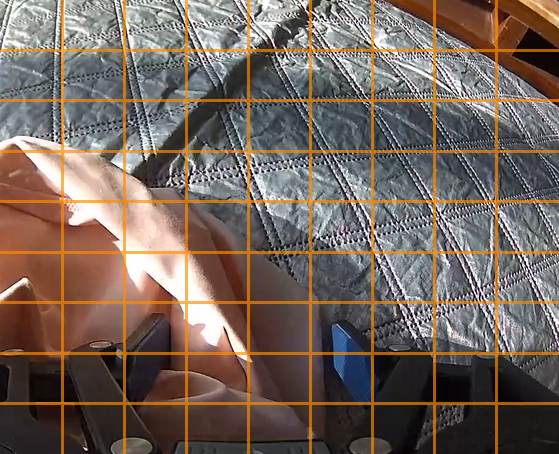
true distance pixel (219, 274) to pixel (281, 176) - 3.5 inches
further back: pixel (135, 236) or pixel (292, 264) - pixel (292, 264)
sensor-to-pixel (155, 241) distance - 5.3 inches
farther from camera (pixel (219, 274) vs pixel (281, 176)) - pixel (281, 176)
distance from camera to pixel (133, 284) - 5.4 inches
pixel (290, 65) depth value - 10.5 inches
